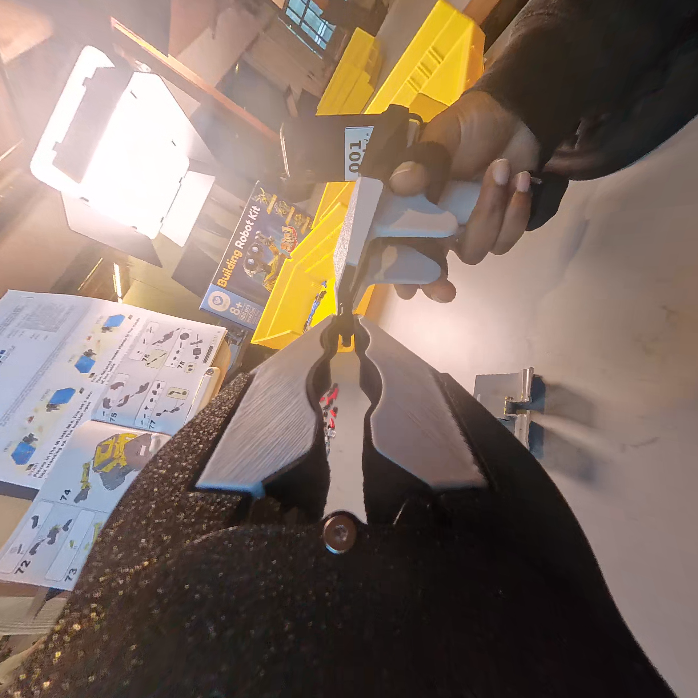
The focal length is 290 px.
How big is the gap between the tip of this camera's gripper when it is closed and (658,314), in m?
0.17

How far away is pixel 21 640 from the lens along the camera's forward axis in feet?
5.95

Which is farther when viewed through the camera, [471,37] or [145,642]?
[471,37]

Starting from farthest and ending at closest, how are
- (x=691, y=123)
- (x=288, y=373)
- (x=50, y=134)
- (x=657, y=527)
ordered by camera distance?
(x=50, y=134) > (x=691, y=123) > (x=657, y=527) > (x=288, y=373)

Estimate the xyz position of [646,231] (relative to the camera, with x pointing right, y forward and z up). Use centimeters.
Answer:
(18.0, 17.7, 7.1)

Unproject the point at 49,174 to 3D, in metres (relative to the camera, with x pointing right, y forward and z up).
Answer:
(-0.441, 0.431, 0.257)

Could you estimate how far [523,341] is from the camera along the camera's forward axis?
217 millimetres

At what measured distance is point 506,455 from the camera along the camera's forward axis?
7.1 centimetres

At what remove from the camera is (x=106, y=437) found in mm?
398

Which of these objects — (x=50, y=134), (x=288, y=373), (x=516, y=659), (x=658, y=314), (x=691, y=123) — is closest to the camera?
(x=516, y=659)

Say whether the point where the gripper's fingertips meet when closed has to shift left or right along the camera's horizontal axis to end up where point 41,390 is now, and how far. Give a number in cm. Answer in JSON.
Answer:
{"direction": "left", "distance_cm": 44.6}

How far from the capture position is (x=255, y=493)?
0.06m

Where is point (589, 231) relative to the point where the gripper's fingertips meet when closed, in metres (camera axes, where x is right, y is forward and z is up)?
(0.170, 0.054, 0.068)

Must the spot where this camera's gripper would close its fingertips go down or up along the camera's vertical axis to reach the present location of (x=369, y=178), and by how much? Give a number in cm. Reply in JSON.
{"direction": "up", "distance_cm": 7.6}

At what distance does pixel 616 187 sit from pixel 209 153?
27.88 inches

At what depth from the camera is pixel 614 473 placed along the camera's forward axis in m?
0.15

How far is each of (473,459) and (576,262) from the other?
0.21m

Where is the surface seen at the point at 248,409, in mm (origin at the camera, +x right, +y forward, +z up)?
(-29, 83, -17)

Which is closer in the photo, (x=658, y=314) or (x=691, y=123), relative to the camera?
(x=658, y=314)

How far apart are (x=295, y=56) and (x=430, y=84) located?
213.24 inches

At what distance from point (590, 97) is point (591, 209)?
0.07 meters

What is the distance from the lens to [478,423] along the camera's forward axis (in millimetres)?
79

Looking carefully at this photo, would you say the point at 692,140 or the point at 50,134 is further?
the point at 50,134

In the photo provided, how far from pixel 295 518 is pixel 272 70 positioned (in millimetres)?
5938

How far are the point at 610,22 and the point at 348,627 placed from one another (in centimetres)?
31.2

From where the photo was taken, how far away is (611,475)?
0.15 meters

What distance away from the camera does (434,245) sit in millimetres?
202
